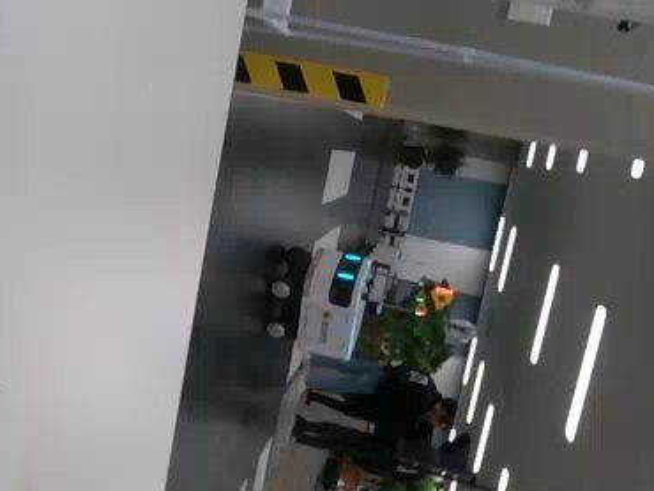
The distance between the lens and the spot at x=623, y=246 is 6.211 metres.
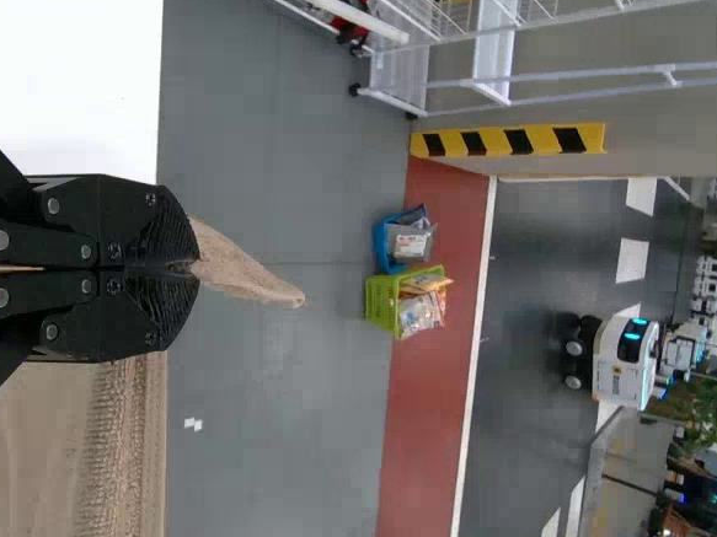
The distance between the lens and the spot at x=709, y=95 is 1.445 metres.
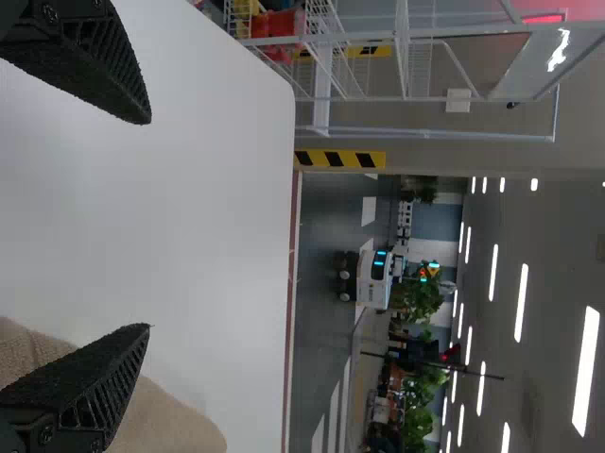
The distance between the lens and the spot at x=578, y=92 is 1.791 metres.
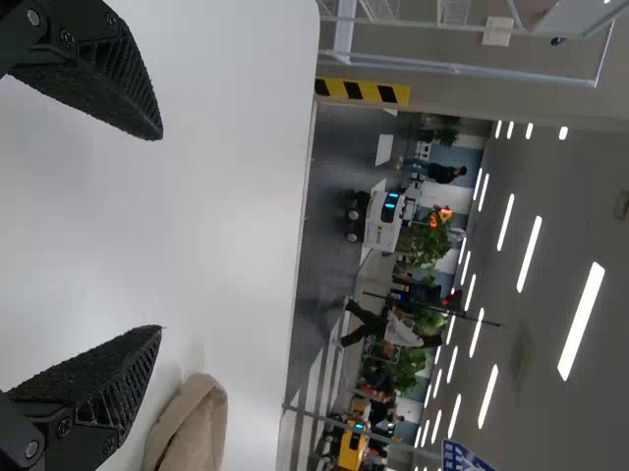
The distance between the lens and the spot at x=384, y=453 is 7.168 metres.
